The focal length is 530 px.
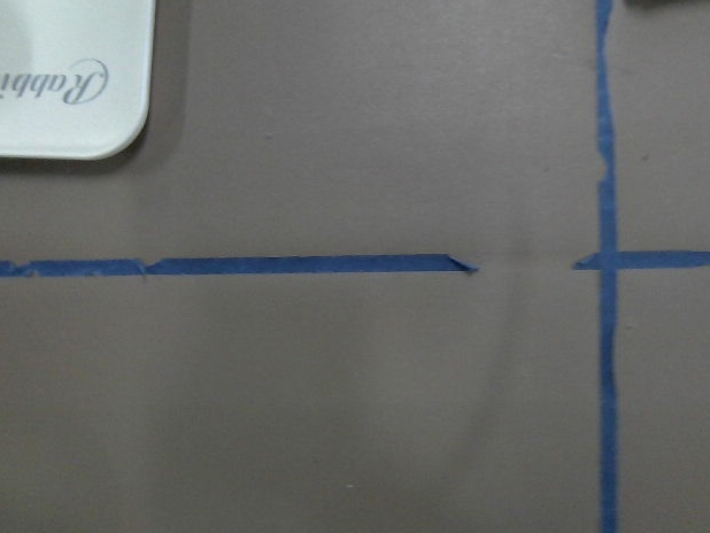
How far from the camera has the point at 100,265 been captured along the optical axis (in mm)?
319

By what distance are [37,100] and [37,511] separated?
247 mm

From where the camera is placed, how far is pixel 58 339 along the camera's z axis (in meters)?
0.319

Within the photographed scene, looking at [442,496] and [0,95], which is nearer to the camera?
[442,496]

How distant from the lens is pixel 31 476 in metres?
0.316

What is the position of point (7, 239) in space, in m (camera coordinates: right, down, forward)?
(-0.211, -0.016, 0.323)

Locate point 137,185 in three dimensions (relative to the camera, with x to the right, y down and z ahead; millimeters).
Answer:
(-131, -49, 320)

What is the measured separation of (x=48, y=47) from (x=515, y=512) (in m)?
0.392

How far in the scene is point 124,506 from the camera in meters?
0.312

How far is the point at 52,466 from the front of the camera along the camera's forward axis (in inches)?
12.43

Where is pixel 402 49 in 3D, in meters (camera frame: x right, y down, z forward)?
(0.028, -0.128, 0.314)

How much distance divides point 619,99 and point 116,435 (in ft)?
1.159

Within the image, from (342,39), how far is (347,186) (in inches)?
3.47

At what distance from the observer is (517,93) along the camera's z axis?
0.308 m

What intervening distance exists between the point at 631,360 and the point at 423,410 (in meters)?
0.121

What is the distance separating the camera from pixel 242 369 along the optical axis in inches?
12.28

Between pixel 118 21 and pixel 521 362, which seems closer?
pixel 521 362

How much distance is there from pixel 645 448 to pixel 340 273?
0.198 metres

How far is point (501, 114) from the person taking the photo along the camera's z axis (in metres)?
0.309

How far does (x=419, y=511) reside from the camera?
11.90 inches
